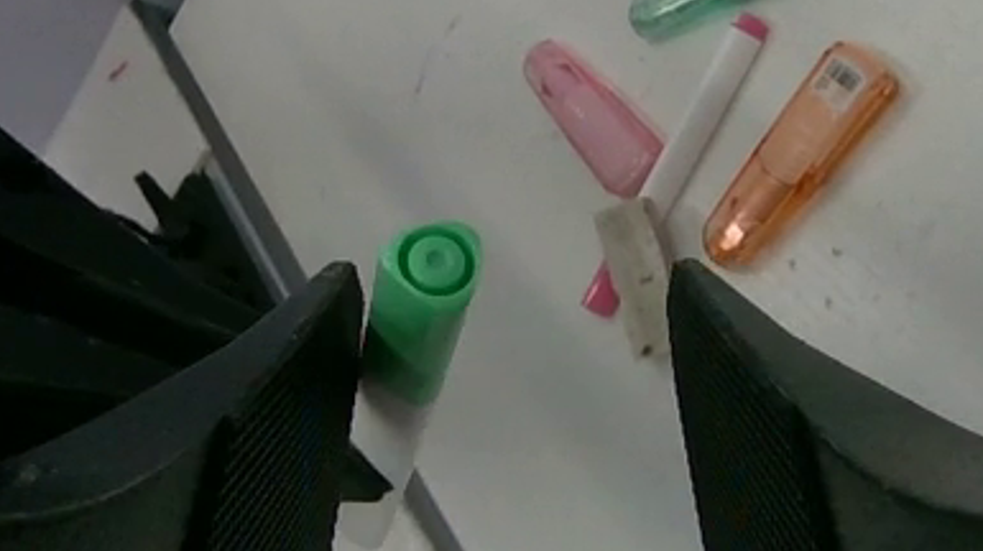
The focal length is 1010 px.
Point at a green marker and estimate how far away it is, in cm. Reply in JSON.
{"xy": [430, 269], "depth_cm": 12.1}
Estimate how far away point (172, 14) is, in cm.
72.9
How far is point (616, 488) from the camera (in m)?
0.353
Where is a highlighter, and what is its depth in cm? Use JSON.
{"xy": [848, 90], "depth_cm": 31.6}
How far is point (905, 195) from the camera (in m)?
0.309
